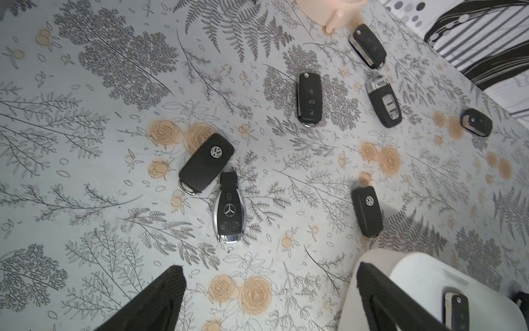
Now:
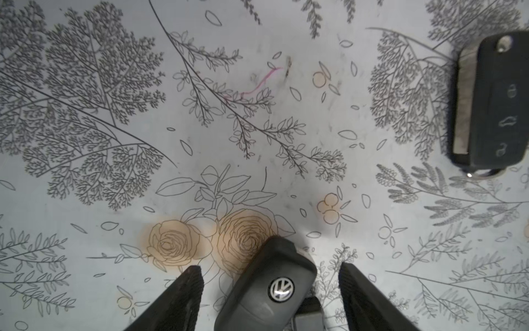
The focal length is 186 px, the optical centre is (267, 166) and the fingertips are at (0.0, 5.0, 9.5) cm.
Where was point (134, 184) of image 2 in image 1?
[152, 100]
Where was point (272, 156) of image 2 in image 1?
[219, 102]
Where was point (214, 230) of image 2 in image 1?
[187, 130]
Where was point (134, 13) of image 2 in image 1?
[171, 38]
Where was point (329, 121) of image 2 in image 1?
[245, 93]
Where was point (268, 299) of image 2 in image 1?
[209, 155]
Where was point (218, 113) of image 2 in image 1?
[198, 80]
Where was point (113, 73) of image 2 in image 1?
[156, 56]
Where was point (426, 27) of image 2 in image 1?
[285, 69]
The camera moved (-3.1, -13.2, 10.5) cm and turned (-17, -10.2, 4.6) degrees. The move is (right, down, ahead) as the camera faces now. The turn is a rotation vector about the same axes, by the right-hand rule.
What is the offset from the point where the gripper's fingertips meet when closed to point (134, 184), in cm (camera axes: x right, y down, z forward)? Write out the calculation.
Match in image 1: (152, 100)
Lens distortion: small
With the camera's turn undone = (152, 100) rotated by (17, 10.2, -4.6) degrees = (173, 49)
Shift in y = 49 − 184 = -135 px
Pixels from centre = 49 − 166 = -117 px
Depth = (focal length × move down − pixels from centre × move ahead) ÷ shift = (186 × (-13.2) − (-117) × 10.5) ÷ (-135) = (-2455.2 − (-1228.5)) ÷ (-135) = -1226.7 ÷ (-135) = 9.1 cm
Right of the camera = (x − centre x) × depth ÷ focal length = (134 − 267) × 9.1 ÷ 186 = -6.5 cm
Down from the camera = (y − centre y) × depth ÷ focal length = (184 − 166) × 9.1 ÷ 186 = 0.9 cm
Offset = (right, down, depth) − fingertips = (-6.5, 0.9, 9.1) − (0.0, 5.0, 9.5) = (-6.5, -4.1, -0.4) cm
Between the fingers? no
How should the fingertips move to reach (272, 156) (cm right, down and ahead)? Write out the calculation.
Match in image 1: (219, 102)
Lens distortion: small
With the camera's turn undone = (219, 102) rotated by (17, 10.2, -4.6) degrees = (241, 38)
Shift in y = 38 − 156 = -118 px
Pixels from centre = 38 − 166 = -128 px
Depth = (focal length × move down − pixels from centre × move ahead) ÷ shift = (186 × (-13.2) − (-128) × 10.5) ÷ (-118) = (-2455.2 − (-1344)) ÷ (-118) = -1111.2 ÷ (-118) = 9.4 cm
Right of the camera = (x − centre x) × depth ÷ focal length = (272 − 267) × 9.4 ÷ 186 = 0.3 cm
Down from the camera = (y − centre y) × depth ÷ focal length = (156 − 166) × 9.4 ÷ 186 = -0.5 cm
Offset = (right, down, depth) − fingertips = (0.3, -0.5, 9.4) − (0.0, 5.0, 9.5) = (0.3, -5.5, -0.1) cm
Between the fingers? no
